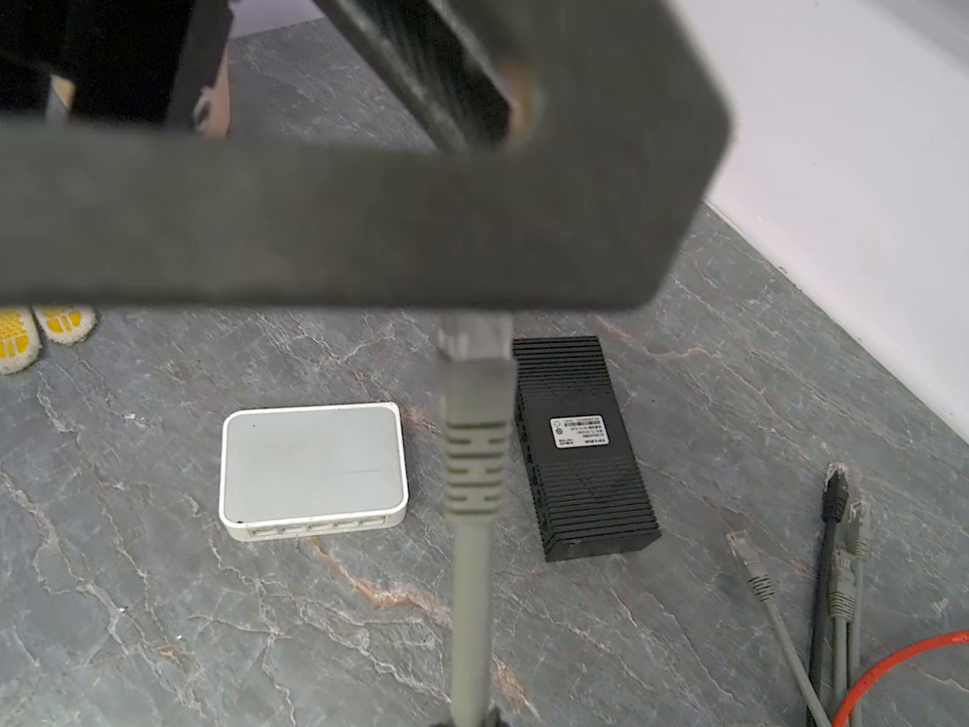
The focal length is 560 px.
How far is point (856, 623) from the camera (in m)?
0.353
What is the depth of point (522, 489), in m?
0.366
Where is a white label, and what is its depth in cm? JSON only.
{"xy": [579, 431], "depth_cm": 36.2}
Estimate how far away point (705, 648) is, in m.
0.336
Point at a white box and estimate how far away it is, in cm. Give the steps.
Position in the image: (312, 463)
Opposite edges: (221, 477), (404, 466)
Apparent size = √((404 − 221)² + (477 − 466)²) = 183 px
True size ≈ 10.3 cm
Distance from the camera = focal length × true size ÷ apparent size = 560 × 10.3 ÷ 183 = 31.5 cm
